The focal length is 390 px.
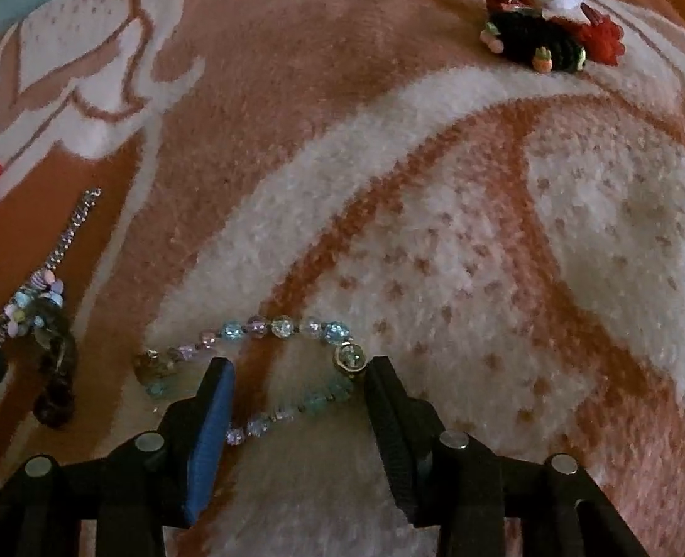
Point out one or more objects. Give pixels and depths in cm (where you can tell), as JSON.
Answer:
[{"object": "round gold-rimmed bead", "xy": [350, 357], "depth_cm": 12.2}, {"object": "beaded bracelet", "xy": [268, 372]}]

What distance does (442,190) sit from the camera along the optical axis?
0.525ft

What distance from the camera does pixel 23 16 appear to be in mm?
321

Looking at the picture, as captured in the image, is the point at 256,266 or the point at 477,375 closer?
the point at 477,375

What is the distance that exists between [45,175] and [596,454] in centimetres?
37.1

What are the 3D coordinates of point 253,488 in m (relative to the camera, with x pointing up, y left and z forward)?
(-0.062, 0.025, 0.101)

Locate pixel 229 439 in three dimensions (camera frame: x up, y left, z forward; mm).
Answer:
(-50, 34, 111)

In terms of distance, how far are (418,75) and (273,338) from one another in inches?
6.76

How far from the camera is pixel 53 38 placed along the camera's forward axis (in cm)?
32.3

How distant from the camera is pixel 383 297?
0.137m

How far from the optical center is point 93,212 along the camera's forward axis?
8.62 inches

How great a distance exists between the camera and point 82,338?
0.155 m

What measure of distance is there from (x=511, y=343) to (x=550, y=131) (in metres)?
0.123

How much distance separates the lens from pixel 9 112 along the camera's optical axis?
0.288m

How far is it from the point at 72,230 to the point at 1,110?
27.9 centimetres

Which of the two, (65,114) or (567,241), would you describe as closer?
(567,241)

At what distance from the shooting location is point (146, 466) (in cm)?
6.7

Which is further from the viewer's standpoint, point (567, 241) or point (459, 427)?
point (567, 241)
